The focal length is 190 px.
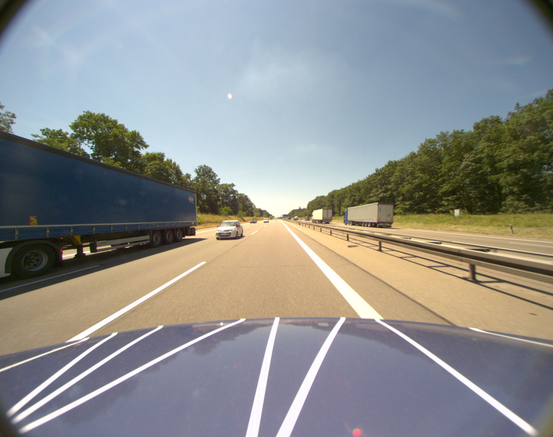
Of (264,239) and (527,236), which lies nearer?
(264,239)

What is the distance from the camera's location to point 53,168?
618 centimetres

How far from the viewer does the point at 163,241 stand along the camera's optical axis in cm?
1214

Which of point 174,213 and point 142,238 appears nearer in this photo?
point 142,238

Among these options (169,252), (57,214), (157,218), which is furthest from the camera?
(157,218)

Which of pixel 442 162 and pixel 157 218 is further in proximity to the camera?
pixel 442 162

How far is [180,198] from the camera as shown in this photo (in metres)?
14.2

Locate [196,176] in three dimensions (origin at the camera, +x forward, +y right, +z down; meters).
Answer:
(72.26, -30.13, -16.21)

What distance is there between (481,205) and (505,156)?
37.7ft

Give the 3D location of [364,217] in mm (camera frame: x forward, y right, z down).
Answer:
(35789, 16106, -539)

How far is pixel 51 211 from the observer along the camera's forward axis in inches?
239

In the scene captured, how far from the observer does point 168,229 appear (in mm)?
12474

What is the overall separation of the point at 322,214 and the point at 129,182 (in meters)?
46.3

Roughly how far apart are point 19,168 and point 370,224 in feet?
121

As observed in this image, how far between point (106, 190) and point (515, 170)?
53.0m

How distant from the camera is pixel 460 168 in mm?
39655

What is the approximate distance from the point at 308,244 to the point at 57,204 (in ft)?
35.2

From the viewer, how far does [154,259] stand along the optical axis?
8.55 m

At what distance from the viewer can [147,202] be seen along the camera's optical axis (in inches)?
416

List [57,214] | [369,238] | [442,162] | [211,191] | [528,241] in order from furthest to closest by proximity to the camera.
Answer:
[211,191] → [442,162] → [528,241] → [369,238] → [57,214]

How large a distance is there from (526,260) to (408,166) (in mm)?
55442

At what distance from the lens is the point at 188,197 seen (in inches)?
611

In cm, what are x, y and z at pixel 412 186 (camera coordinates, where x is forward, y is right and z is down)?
(5267, 3666, -932)
